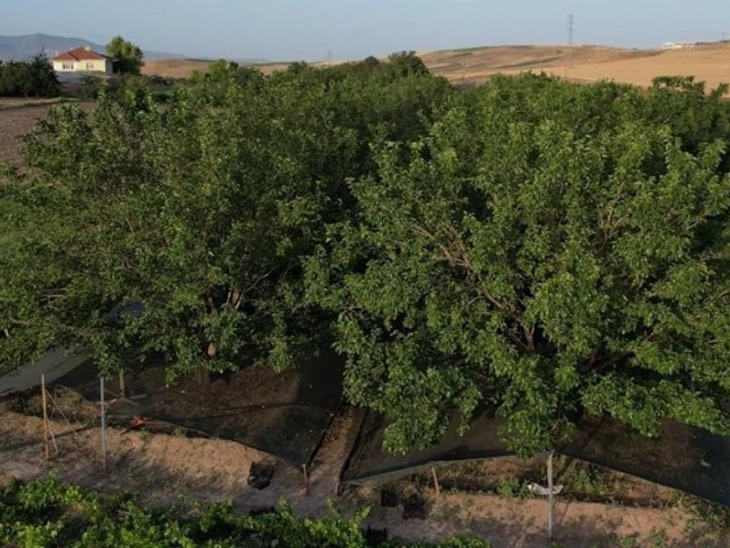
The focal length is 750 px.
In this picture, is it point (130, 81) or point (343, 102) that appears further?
point (130, 81)

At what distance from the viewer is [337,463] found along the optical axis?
13.3m

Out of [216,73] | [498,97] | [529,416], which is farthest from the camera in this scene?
[216,73]

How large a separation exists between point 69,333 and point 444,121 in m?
7.67

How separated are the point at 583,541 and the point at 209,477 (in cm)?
633

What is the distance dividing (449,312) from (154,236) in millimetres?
4961

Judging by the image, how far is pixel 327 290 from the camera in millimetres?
12035

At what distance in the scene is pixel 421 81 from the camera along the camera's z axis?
32752mm

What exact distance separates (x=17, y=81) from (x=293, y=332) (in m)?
71.6

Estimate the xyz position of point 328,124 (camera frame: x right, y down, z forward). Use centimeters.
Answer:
(-79, -324, 1633)

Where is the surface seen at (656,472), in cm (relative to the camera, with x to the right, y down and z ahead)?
(446, 303, 1119)

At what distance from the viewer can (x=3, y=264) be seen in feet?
45.2

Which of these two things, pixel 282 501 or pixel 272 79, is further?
pixel 272 79

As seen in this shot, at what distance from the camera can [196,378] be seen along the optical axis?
1465 cm

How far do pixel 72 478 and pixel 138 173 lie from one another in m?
5.43

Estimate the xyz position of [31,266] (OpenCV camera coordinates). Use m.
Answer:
(-5.71, -0.12, 13.22)

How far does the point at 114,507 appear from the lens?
11875 mm

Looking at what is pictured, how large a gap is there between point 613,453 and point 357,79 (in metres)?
29.6

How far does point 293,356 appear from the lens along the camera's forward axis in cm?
1261

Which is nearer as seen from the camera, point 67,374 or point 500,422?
point 500,422

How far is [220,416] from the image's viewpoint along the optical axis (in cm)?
1345

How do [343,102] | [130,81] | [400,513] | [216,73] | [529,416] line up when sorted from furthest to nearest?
[130,81] → [216,73] → [343,102] → [400,513] → [529,416]

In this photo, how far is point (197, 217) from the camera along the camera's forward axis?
12240 millimetres
